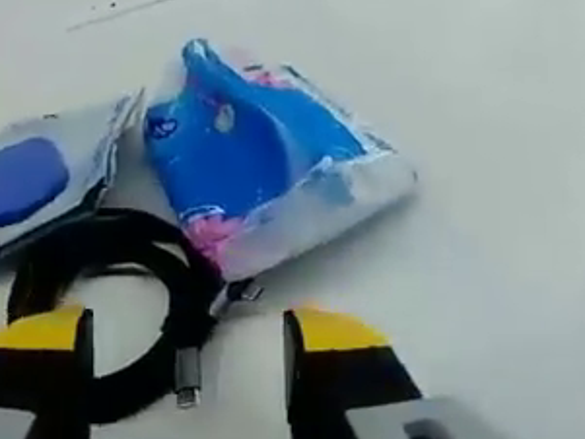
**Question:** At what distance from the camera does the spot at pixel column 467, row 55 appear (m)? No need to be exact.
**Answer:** 0.25

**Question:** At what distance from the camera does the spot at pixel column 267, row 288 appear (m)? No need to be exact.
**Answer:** 0.18

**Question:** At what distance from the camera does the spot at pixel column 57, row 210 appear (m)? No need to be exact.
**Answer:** 0.20

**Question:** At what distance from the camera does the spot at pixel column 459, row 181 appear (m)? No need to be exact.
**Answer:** 0.20

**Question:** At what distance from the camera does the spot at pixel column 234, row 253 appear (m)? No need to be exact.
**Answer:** 0.16

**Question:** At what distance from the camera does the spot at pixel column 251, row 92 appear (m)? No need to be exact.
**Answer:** 0.19

